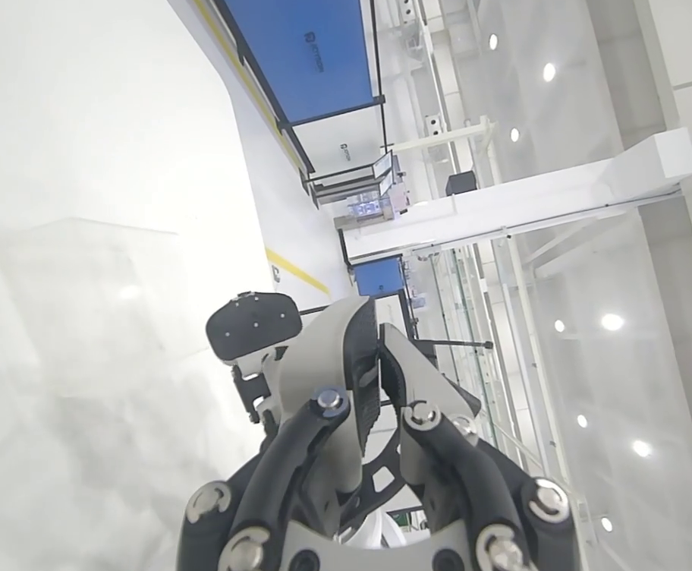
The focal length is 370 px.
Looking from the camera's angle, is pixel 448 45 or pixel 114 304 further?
pixel 448 45

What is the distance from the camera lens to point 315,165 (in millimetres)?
3617

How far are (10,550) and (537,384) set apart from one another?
5500 mm

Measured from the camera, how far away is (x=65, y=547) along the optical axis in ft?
0.556

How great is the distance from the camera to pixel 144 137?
34.8 cm

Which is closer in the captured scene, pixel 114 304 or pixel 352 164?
pixel 114 304

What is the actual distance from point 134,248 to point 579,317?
4.817m

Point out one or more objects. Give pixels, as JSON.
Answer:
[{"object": "zip tie", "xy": [462, 341]}]

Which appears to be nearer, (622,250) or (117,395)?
(117,395)

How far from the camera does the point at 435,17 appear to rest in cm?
501.8

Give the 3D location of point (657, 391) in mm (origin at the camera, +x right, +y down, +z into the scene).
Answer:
(3123, 1045, 3049)

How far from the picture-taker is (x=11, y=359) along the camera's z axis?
7.09 inches

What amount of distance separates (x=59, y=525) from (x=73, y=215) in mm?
185

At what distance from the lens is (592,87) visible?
132.01 inches

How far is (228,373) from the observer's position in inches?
14.32

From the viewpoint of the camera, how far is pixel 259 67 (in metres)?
2.586

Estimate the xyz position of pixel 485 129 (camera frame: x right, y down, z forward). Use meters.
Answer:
(1.855, -2.046, 4.613)

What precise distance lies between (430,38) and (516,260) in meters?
3.340
